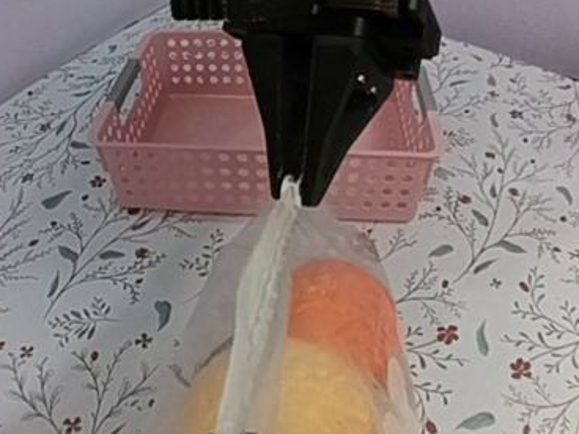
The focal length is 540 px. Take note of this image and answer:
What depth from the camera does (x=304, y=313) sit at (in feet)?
0.735

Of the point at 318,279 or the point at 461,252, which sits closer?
the point at 318,279

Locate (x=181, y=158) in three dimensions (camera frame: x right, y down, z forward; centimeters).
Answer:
(-8.5, -4.7, 41.7)

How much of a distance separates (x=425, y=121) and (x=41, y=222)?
35.9 centimetres

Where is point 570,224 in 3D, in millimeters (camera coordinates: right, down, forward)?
(271, 10, 471)

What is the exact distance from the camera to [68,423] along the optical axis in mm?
329

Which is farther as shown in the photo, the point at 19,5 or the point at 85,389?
the point at 19,5

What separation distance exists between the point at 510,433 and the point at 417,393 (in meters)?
0.073

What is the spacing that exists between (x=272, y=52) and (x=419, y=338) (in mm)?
249

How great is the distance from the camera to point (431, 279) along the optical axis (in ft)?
1.400

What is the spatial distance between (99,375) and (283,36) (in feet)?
0.882

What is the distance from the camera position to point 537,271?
0.432 metres

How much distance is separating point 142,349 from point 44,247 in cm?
14.5

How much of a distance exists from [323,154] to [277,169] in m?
0.023

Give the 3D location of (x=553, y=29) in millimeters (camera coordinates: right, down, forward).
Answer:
(401, -271, 706)

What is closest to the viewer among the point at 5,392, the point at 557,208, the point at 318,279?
the point at 318,279

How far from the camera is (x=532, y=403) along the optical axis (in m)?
0.346

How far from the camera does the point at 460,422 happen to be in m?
0.339

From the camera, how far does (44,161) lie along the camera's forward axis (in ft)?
1.724

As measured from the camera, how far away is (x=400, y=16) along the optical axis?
21.4 centimetres

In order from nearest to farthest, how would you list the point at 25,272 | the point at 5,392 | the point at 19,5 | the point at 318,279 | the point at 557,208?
the point at 318,279 < the point at 5,392 < the point at 25,272 < the point at 557,208 < the point at 19,5

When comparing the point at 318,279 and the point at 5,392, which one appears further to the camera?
the point at 5,392

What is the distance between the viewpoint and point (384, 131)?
1.828 feet
